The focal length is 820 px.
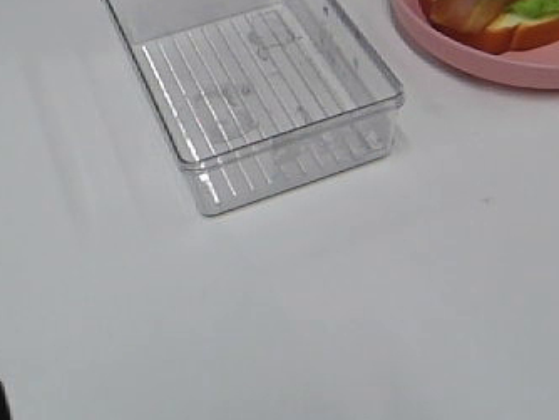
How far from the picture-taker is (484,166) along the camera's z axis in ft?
1.590

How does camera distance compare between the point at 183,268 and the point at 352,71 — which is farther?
the point at 352,71

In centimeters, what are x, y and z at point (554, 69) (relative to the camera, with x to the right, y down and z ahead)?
(16.8, -8.6, 50.1)

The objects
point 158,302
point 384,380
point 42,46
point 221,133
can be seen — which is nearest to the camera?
point 384,380

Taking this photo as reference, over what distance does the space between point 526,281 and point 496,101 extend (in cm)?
14.1

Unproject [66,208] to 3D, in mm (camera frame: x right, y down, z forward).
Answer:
(-124, -1, 487)

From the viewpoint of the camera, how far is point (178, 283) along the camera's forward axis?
1.459ft

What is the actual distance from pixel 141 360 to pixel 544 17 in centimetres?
33.3

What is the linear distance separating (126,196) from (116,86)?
101 mm

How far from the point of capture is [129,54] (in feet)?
1.661

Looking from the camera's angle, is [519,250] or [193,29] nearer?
[519,250]

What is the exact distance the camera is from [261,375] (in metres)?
0.404

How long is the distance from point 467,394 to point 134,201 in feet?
0.719

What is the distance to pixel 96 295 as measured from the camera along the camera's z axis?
444 millimetres

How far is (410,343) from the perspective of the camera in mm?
409

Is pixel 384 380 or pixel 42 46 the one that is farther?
pixel 42 46

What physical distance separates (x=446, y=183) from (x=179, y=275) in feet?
0.532

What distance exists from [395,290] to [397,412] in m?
0.070

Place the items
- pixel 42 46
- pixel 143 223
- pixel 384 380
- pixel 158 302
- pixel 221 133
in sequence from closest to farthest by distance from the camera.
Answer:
pixel 384 380 → pixel 158 302 → pixel 143 223 → pixel 221 133 → pixel 42 46

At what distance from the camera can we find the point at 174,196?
1.596 feet

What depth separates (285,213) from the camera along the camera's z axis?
47.2 centimetres

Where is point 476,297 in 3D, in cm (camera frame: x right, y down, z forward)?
(10.2, 4.5, 42.5)

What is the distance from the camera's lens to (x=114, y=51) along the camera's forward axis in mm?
579
